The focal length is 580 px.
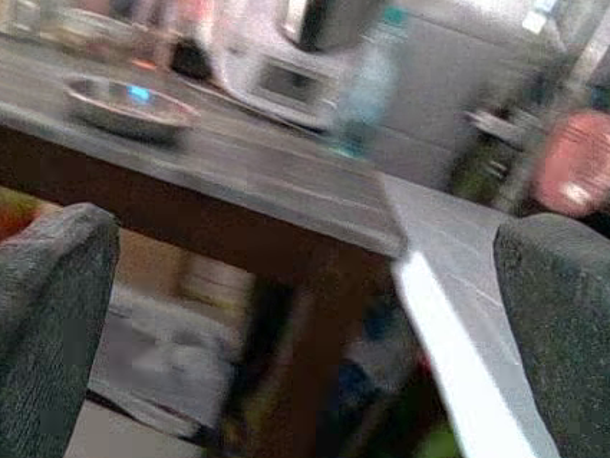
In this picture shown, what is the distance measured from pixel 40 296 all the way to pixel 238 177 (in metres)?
0.550

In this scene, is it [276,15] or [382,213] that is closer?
[382,213]

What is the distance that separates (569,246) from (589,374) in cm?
1.7

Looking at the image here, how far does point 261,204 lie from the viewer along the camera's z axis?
1.925ft

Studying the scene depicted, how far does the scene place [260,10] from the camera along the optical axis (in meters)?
1.015

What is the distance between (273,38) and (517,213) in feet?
1.625

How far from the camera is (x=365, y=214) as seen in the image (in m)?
0.647

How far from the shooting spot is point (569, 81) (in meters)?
0.899

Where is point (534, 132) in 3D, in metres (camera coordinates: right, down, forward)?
(0.381, -0.163, 1.001)

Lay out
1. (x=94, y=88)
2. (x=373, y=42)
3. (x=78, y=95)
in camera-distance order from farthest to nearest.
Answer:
(x=373, y=42) > (x=94, y=88) > (x=78, y=95)

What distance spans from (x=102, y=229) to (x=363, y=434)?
3.383 ft

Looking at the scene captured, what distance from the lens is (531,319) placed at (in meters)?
0.093

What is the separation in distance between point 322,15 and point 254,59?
0.134m

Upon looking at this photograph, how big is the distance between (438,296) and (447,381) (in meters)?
0.093

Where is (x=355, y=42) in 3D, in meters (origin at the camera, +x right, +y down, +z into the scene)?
(0.088, -0.333, 1.023)

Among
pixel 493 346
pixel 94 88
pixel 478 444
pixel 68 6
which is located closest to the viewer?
pixel 478 444

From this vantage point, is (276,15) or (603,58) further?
(276,15)

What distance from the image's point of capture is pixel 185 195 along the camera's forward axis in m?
0.587

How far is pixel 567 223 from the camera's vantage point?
0.300 feet

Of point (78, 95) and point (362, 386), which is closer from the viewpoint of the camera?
point (78, 95)

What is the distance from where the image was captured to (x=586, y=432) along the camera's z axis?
0.265ft

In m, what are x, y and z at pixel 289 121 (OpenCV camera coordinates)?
(-0.027, -0.179, 0.949)

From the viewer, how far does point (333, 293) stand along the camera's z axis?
639mm
